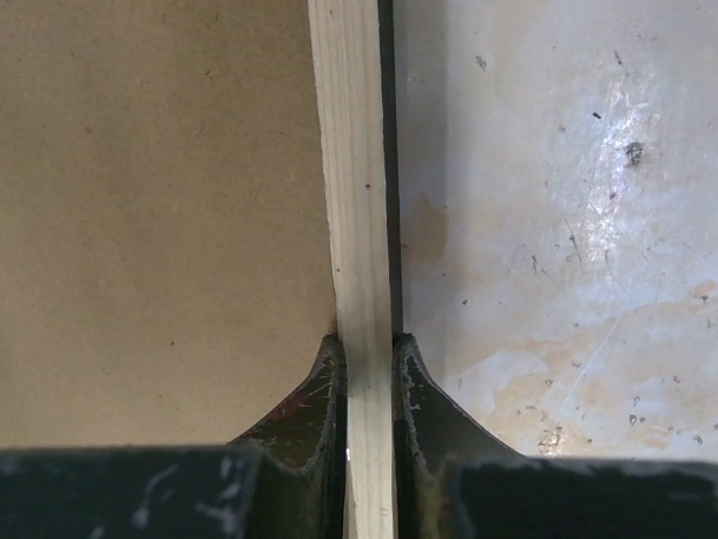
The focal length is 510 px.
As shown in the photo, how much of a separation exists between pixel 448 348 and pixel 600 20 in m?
0.096

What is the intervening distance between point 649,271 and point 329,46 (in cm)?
10.1

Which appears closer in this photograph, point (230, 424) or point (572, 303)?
point (572, 303)

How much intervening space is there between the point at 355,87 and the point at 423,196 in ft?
0.115

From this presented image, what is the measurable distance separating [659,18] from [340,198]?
8.4 cm

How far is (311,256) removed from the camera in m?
0.144

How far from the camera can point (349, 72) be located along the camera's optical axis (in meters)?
0.117

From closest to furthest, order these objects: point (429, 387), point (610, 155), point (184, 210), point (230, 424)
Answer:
1. point (429, 387)
2. point (610, 155)
3. point (184, 210)
4. point (230, 424)

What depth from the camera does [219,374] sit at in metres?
0.167

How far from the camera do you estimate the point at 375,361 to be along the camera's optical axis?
0.128m

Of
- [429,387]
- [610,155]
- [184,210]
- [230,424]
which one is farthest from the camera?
[230,424]

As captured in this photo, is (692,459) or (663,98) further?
(692,459)

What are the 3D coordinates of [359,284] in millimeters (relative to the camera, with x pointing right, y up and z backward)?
(0, -4, -133)

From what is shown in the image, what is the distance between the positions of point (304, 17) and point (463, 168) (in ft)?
0.175

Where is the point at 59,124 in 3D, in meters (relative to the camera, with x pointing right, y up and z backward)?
(-0.082, 0.040, -0.145)

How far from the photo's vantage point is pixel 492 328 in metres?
0.150

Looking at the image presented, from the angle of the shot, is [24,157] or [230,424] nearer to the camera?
[24,157]

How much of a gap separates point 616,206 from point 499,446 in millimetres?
81

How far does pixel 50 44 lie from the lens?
136 mm

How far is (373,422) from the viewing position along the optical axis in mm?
129

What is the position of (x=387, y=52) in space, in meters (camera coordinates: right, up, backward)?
(0.007, 0.051, -0.120)

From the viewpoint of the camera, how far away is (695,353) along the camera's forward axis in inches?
5.50

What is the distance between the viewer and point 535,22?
0.116 m
